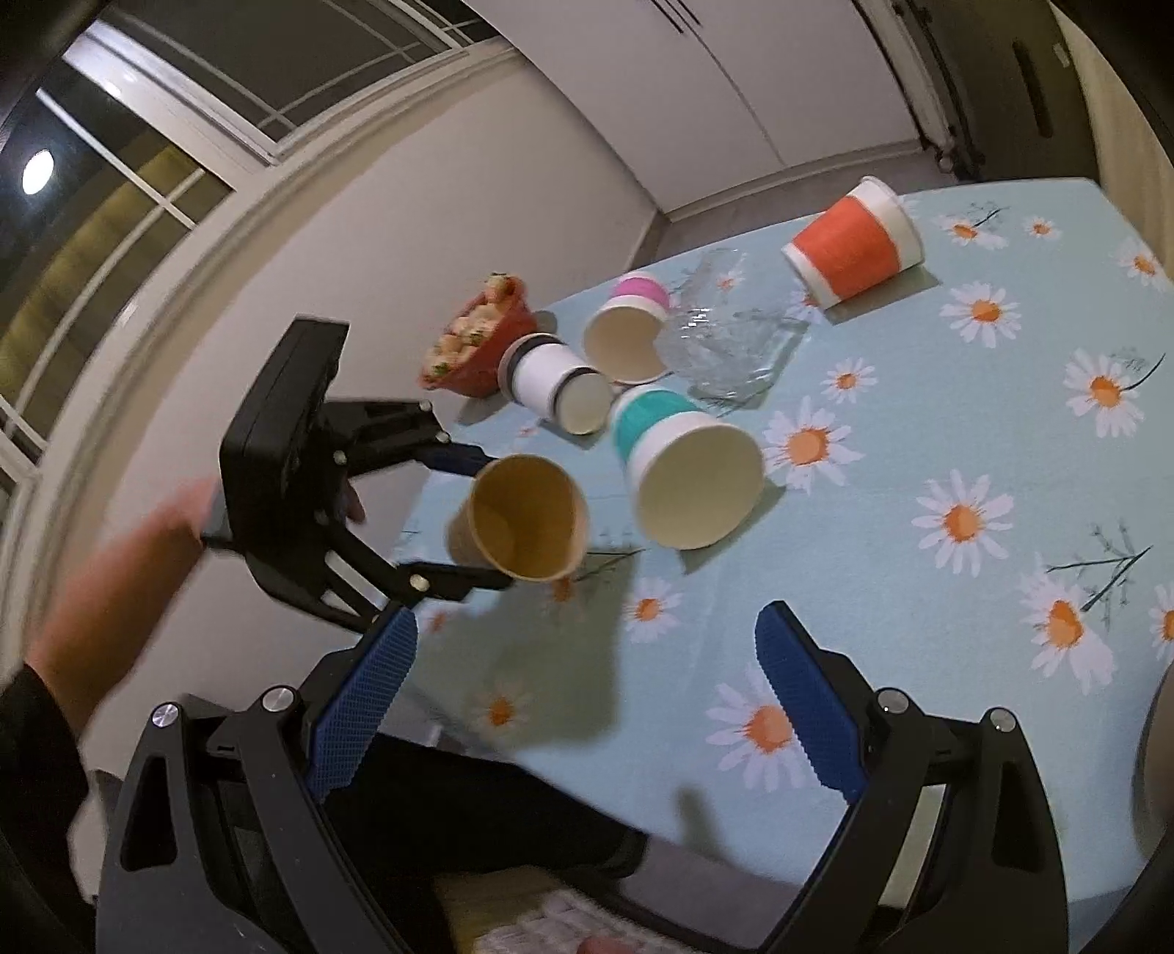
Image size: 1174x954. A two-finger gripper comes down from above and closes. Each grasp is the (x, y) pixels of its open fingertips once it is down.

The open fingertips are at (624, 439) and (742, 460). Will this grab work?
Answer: No

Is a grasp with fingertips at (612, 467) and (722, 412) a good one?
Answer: Yes

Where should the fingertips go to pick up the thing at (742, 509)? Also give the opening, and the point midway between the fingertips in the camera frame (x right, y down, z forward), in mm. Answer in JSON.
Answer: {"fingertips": [[618, 476], [722, 409]], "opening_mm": 74, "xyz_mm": [50, -25, 255]}

